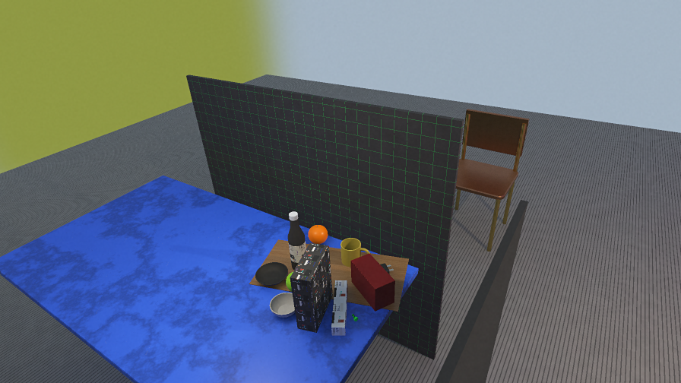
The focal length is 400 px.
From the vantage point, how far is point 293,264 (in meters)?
1.44

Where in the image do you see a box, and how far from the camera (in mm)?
(372, 282), 1246 mm

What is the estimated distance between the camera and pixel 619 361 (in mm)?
2040

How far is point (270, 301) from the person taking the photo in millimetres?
1334

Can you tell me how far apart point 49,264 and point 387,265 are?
4.282 ft

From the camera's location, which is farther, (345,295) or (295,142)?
(295,142)

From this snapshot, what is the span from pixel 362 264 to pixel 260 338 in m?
0.39

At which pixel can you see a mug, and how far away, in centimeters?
[350, 254], 142.3 centimeters

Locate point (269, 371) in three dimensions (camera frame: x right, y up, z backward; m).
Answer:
(-0.198, -0.500, -1.111)

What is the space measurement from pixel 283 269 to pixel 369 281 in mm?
350

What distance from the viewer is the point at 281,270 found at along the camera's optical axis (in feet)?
4.73

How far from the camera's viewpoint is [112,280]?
1.46 m

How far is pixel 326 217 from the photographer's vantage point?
203.9 cm

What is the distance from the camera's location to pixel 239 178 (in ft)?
7.53

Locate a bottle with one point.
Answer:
(296, 240)

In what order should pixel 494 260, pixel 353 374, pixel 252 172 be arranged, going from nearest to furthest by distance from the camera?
pixel 494 260
pixel 353 374
pixel 252 172

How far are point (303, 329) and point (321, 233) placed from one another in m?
0.41

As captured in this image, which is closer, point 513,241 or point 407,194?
point 513,241

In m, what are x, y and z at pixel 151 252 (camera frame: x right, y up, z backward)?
(-0.750, -0.243, -1.584)

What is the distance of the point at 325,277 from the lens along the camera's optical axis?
123.7 cm
